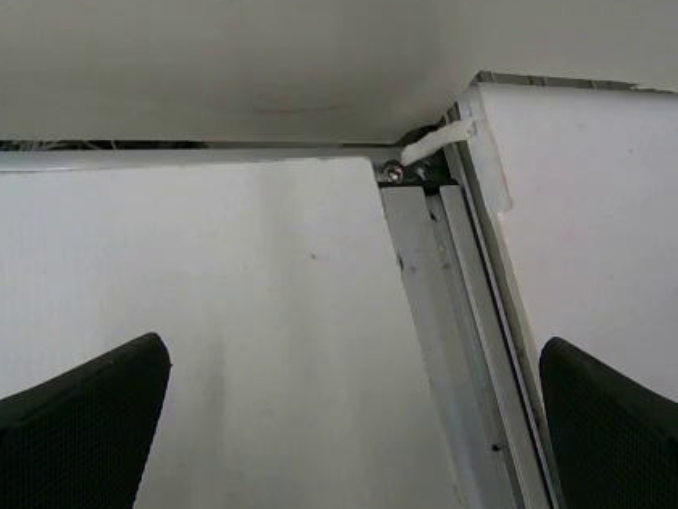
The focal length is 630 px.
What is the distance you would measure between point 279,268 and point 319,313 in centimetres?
2.2

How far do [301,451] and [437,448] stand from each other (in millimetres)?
48

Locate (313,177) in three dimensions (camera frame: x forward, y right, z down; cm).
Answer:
(25.0, -1.0, -3.0)

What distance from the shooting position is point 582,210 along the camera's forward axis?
0.274 m

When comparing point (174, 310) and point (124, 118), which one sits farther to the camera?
point (124, 118)

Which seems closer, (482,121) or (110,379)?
(110,379)

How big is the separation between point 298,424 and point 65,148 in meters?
0.140

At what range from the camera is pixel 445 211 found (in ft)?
0.896

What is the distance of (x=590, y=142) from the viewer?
29.4 cm

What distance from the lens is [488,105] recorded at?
28.4cm

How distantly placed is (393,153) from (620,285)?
116mm

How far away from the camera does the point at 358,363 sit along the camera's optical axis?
0.220m

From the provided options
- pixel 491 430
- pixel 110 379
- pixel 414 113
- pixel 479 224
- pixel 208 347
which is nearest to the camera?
pixel 110 379

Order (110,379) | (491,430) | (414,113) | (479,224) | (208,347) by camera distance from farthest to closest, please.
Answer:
(414,113), (479,224), (491,430), (208,347), (110,379)

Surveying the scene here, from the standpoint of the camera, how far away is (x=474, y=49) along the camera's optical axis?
0.267 m

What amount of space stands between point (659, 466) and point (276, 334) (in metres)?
0.147

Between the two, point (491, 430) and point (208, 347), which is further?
point (491, 430)

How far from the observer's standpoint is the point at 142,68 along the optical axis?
23.4 centimetres

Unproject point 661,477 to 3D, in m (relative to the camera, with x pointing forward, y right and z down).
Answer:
(0.085, 0.046, 0.032)

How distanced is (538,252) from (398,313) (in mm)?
69

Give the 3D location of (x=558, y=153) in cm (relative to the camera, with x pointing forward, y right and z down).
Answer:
(28.4, 10.0, -4.6)

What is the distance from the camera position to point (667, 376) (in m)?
0.250

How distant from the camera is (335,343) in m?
0.221
